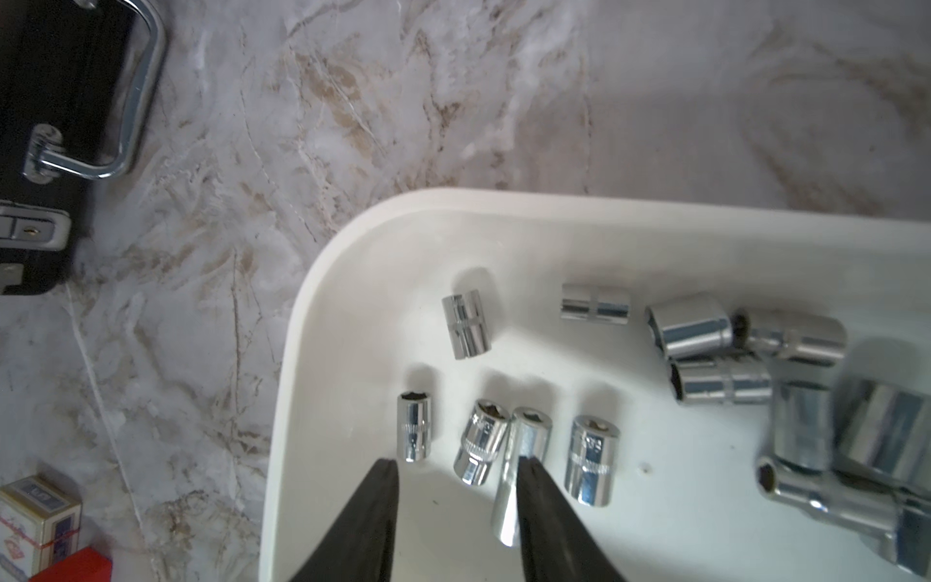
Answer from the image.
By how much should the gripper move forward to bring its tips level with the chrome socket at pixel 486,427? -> 38 mm along the approach axis.
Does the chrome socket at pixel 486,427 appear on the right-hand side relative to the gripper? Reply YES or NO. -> YES
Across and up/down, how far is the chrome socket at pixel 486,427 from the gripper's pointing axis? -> It's 11 mm right and 24 mm down.
